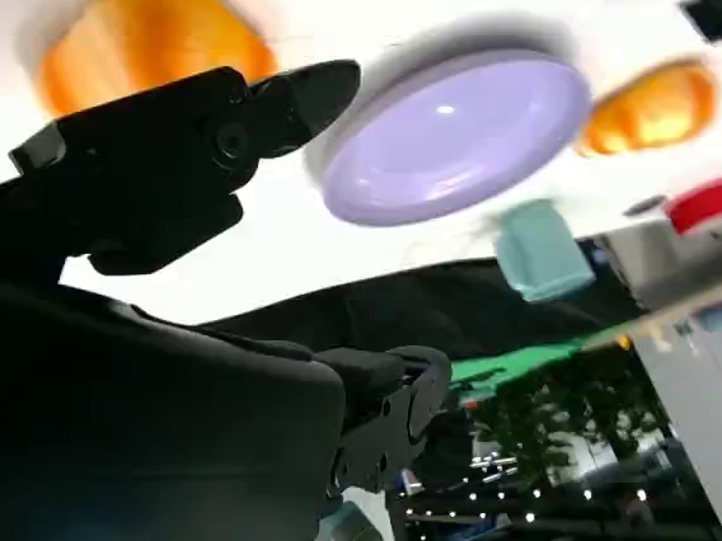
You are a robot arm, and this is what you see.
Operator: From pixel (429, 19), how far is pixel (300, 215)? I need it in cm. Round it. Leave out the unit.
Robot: 20
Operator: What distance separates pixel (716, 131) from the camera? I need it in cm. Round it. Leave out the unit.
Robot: 51
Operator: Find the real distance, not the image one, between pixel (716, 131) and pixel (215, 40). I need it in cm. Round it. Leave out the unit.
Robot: 52
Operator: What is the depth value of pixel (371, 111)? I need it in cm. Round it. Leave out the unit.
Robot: 28
